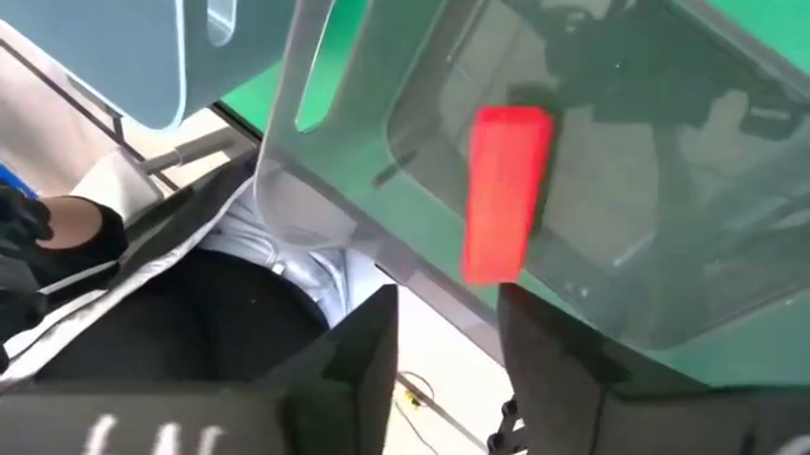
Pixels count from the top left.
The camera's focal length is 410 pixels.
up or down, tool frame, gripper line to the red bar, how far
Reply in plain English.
Aligning the fingers with the red bar, as seen in the wrist camera, takes a vertical move of 0.5 cm up.
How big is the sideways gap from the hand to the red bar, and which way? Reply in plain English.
The side-to-side move that centers the gripper on the red bar is 3.6 cm right.
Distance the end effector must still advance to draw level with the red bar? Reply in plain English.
Projected onto the approach axis, the distance from the fingertips to the red bar comes to 8.9 cm.
